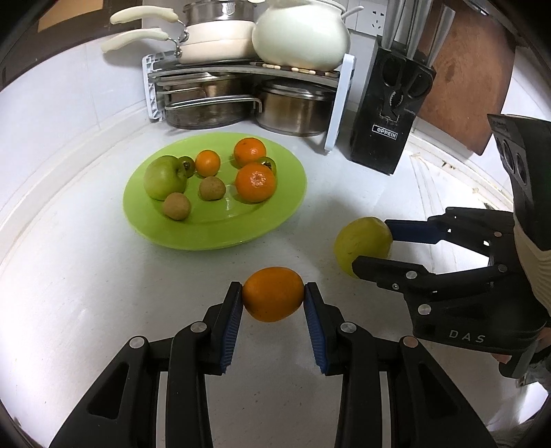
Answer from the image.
Q1. If I put my fingers on the right side of the black knife block at pixel (389, 113), from the camera's view, are they between the black knife block at pixel (389, 113) and the orange at pixel (273, 294)?
A1. no

Q2. From the camera's view, to catch the black knife block at pixel (389, 113) before it topples sideways into the orange at pixel (273, 294), put the support on its right or left side?
A2. left

